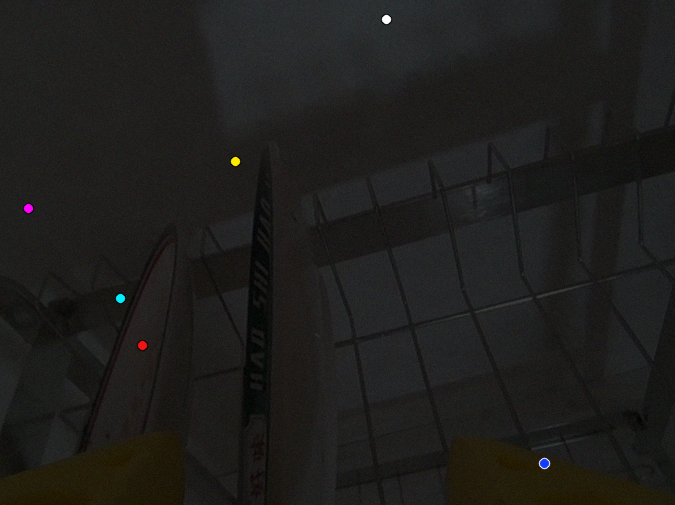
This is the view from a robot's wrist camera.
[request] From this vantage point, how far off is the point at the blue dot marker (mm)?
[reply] 79mm
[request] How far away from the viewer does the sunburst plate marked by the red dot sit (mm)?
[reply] 241mm
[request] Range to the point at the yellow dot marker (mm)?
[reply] 328mm
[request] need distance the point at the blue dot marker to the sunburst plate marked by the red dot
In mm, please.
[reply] 201mm
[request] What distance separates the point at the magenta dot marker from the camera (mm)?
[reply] 325mm
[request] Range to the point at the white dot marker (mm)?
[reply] 287mm
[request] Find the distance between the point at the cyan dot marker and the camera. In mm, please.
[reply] 298mm
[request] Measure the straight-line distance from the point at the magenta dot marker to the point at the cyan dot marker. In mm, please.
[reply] 93mm
